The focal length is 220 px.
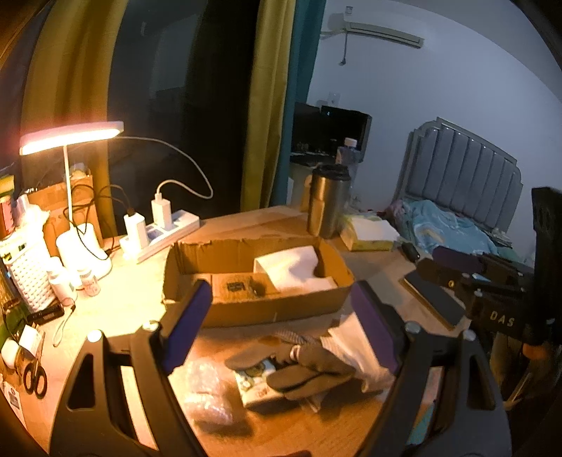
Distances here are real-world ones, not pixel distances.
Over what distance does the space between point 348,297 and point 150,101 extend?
33.83 inches

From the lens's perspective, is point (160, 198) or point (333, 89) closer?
point (160, 198)

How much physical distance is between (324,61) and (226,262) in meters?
2.244

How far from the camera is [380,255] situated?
0.469 metres

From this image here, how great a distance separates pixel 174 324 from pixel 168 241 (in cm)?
38.2

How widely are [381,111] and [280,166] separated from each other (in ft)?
4.480

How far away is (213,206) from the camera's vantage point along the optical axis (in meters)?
1.016

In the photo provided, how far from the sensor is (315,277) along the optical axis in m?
0.384

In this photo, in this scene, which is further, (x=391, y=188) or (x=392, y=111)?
(x=391, y=188)

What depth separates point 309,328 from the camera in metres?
0.286

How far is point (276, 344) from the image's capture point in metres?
0.257

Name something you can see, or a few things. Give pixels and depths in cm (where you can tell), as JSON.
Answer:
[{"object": "crinkled clear plastic bag", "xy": [211, 390]}, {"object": "small printed packet", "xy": [256, 383], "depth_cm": 18.4}, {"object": "dark glove", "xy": [308, 373], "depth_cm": 19.1}]

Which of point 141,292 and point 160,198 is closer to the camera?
point 141,292

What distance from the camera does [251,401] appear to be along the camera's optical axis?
0.165 meters

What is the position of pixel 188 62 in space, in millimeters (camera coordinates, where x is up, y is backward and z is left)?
(692, -644, 383)

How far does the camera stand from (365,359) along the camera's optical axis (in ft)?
0.636

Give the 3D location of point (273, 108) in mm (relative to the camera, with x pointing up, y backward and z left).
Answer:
(566, -915, 30)

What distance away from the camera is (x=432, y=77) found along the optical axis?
1.284m
